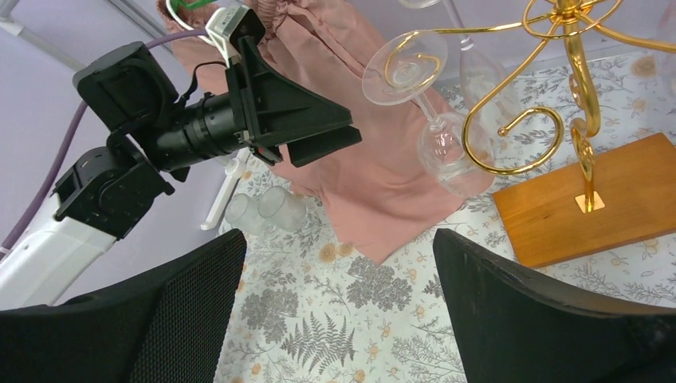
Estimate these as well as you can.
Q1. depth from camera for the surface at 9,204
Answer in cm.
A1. About 60.8 centimeters from the camera.

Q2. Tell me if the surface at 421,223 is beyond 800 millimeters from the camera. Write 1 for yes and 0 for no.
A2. 0

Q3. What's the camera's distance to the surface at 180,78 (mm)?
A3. Approximately 848 millimeters.

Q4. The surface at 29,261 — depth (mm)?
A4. It's 292 millimeters away.

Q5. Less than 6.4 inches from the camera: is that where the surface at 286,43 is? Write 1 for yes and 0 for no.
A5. 0

